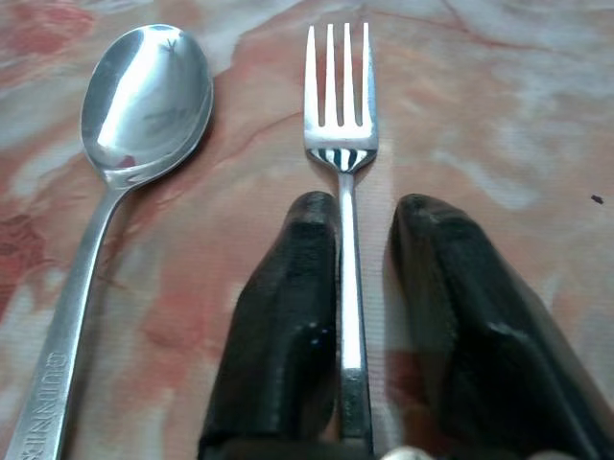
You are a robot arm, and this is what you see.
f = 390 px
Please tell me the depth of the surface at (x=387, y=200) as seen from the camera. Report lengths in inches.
About 4.3 inches.
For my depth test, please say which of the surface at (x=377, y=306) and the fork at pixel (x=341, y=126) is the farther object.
The fork at pixel (x=341, y=126) is more distant.
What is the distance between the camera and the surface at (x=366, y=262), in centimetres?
The camera is 10.0 centimetres from the surface at (x=366, y=262).
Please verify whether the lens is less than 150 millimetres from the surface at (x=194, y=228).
Yes.
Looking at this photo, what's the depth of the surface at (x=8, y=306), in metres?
Roughly 0.096 metres.
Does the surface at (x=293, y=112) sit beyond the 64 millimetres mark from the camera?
Yes.
